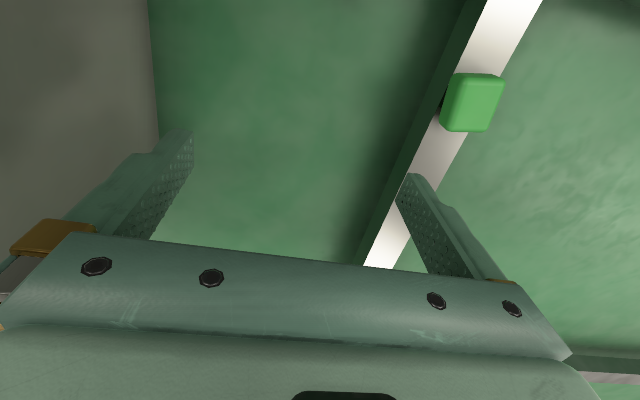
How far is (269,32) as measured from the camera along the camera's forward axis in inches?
9.16

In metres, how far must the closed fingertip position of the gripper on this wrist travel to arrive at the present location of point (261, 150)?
0.154

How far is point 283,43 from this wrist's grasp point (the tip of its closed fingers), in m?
0.145

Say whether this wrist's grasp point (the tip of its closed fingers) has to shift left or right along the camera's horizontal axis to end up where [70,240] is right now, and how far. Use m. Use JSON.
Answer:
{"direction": "left", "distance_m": 0.041}

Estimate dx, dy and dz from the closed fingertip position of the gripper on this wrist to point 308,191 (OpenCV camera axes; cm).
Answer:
(-0.5, 0.7, 17.4)

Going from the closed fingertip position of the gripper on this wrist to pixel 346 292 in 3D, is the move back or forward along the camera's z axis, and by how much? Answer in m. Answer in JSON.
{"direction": "back", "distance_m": 0.089}

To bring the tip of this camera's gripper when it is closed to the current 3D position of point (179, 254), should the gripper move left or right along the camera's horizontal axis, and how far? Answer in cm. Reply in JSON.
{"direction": "left", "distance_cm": 2.1}

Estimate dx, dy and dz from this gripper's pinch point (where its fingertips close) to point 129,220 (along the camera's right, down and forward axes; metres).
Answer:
(-0.048, 0.022, -0.067)

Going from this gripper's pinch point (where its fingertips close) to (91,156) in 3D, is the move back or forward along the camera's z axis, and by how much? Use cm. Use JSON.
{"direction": "forward", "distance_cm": 2.9}

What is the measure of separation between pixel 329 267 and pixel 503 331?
41mm

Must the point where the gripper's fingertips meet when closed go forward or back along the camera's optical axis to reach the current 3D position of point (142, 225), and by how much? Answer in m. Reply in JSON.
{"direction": "back", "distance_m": 0.059}

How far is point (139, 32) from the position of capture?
0.213m

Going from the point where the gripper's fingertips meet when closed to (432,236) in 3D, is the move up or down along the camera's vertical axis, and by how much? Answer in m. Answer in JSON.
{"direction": "down", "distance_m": 0.032}

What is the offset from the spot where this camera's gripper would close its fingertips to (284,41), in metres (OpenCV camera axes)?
(-0.021, -0.116, 0.086)

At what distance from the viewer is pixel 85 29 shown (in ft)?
0.517

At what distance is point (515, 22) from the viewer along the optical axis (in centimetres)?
19.5

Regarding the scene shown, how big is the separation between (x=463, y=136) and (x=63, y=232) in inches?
10.23

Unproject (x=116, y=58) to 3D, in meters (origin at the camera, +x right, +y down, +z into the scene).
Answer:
(-0.136, -0.094, 0.190)

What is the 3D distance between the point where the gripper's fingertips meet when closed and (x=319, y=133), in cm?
14.4

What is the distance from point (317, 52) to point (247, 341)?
0.246 meters
